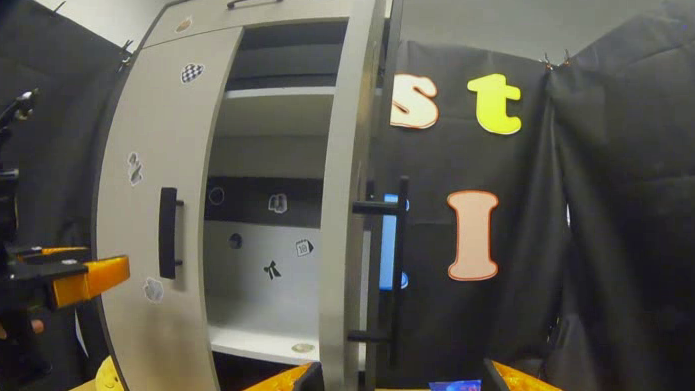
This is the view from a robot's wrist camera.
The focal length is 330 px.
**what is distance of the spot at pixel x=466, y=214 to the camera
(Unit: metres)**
1.00

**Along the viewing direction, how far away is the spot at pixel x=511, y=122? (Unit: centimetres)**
102

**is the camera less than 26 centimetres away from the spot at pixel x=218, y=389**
No.

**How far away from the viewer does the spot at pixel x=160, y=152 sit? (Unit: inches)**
18

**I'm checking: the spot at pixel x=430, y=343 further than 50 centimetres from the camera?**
Yes.

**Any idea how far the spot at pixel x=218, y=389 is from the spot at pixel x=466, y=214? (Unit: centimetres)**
90

